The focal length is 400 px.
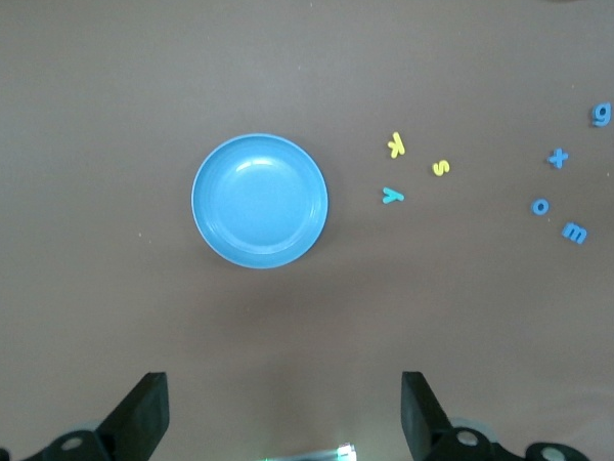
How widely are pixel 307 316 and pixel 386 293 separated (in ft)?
0.437

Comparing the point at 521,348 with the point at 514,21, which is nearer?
the point at 514,21

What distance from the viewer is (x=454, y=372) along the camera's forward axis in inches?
26.78

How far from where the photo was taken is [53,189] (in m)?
0.587

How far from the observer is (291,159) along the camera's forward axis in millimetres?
584

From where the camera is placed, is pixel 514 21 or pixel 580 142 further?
pixel 580 142

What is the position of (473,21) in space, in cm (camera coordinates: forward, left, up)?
(56.5, -24.0, 30.2)

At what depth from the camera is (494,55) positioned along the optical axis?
0.576 metres

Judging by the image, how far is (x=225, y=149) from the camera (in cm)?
56.8

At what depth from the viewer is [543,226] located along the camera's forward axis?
0.633 meters

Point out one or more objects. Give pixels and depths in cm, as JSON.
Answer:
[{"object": "blue plate", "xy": [259, 199], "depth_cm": 59.8}]

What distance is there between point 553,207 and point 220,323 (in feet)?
1.859

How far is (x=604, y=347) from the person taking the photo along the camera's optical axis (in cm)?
68.4

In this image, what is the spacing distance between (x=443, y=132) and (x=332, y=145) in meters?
0.170

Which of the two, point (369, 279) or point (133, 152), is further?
point (369, 279)

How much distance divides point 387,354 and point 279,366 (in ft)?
0.597

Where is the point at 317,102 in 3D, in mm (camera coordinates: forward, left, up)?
(579, -16, 186)

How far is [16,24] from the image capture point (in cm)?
54.0
